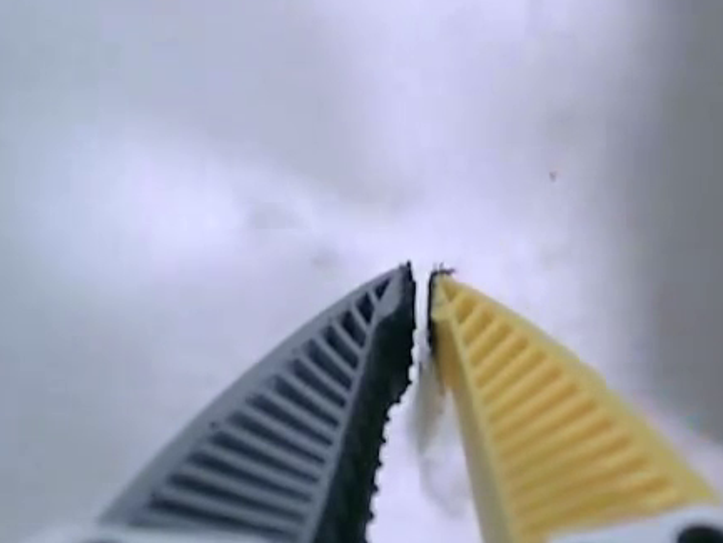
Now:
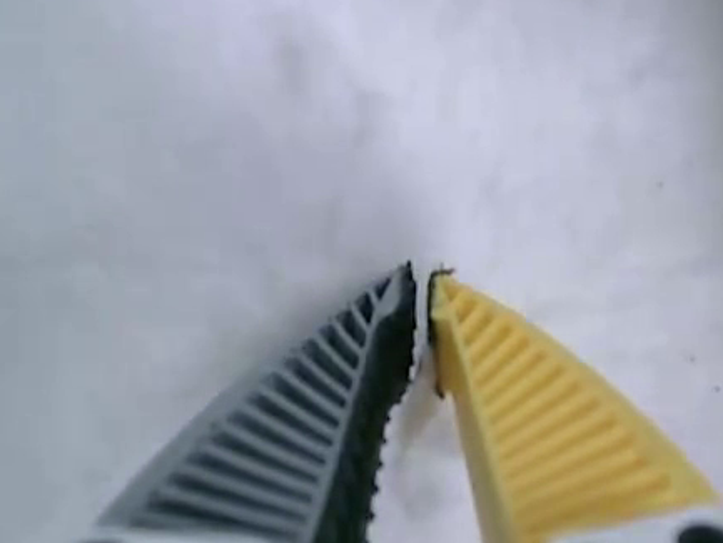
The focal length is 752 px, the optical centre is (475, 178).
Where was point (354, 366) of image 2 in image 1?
on the gripper
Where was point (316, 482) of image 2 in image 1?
on the gripper
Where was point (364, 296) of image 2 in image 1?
on the gripper
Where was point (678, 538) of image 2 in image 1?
on the gripper
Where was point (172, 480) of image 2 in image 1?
on the gripper
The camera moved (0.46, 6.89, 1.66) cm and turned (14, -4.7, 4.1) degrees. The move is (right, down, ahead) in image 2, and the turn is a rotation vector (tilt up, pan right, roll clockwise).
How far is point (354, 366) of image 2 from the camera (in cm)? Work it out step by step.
Match in image 1: it moves with the camera, so can't triangulate
Depth by eye ~ 11.1 cm
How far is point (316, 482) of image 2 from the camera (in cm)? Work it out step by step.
Match in image 1: it moves with the camera, so can't triangulate
Depth by eye ~ 9.0 cm
